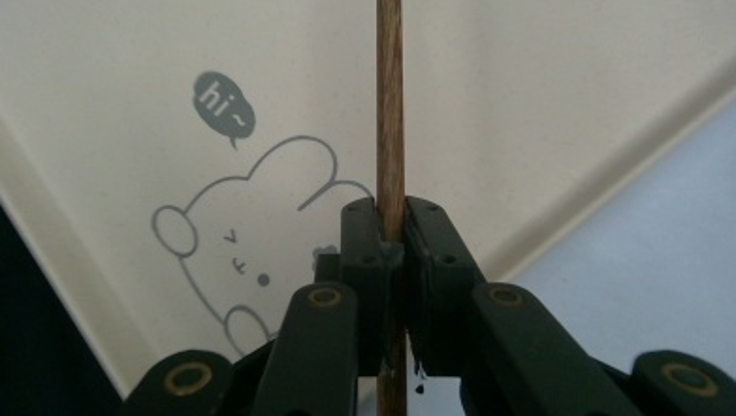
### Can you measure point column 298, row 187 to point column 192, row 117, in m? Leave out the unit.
0.051

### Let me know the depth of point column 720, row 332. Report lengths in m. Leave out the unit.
0.137

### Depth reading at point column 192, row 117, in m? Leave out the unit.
0.157

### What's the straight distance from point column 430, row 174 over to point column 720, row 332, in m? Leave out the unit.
0.108

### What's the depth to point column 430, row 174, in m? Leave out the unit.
0.147

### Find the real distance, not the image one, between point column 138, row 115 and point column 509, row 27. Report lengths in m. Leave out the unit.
0.146

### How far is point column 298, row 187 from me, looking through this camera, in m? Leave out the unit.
0.150

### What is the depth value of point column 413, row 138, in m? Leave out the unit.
0.149

